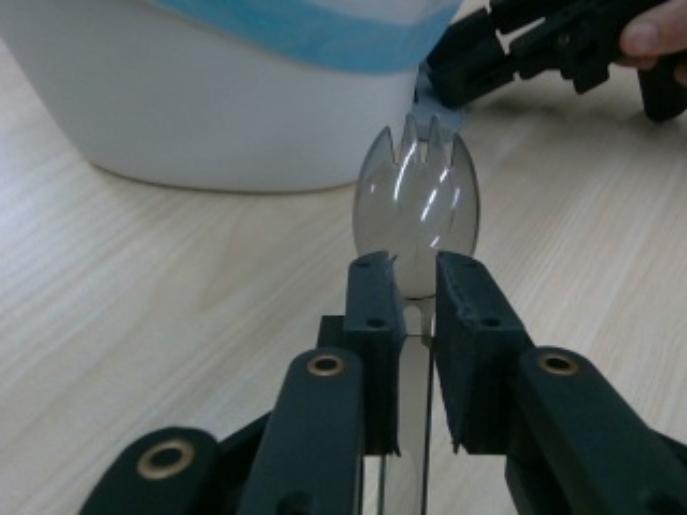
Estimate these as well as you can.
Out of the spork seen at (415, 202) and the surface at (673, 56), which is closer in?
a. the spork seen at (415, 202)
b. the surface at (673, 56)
a.
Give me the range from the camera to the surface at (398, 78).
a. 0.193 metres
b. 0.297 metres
a.
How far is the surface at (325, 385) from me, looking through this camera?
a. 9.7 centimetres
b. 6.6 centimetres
b.
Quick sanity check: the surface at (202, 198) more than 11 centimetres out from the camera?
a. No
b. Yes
b.
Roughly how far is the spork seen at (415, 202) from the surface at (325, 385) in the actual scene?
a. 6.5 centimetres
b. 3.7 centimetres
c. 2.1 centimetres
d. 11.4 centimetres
a.
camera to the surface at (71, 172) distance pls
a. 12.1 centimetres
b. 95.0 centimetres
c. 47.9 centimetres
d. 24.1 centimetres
d.
